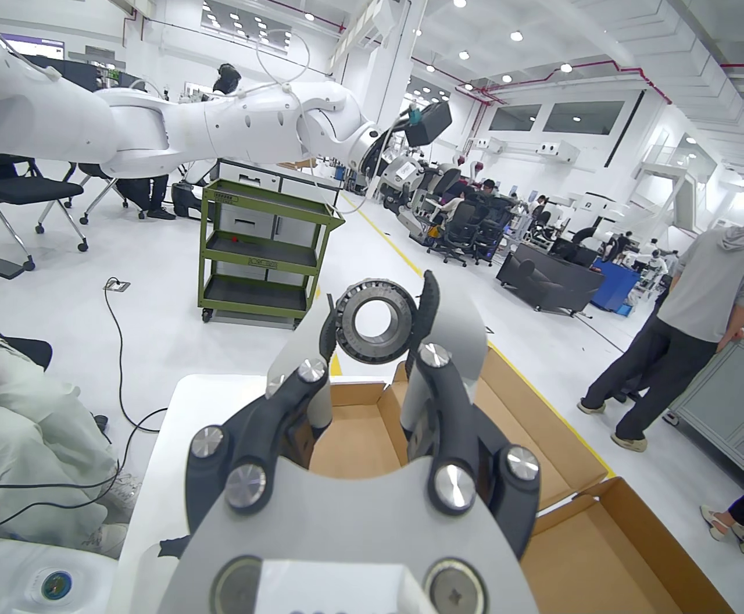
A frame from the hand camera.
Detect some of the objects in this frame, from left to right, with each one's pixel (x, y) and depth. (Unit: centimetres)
- gray metal cabinet: [239, 220], 172.3 cm
- gray metal cabinet: [242, 174], 163.0 cm
- green tool cart: [262, 252], 160.2 cm
- gray metal cabinet: [290, 278], 192.0 cm
- gray metal cabinet: [294, 231], 179.9 cm
- gray metal cabinet: [310, 191], 172.5 cm
- black office chair: [457, 239], 392.5 cm
- black sofa: [544, 281], 309.5 cm
- brown cardboard box: [604, 549], 30.7 cm
- blue box: [619, 281], 361.8 cm

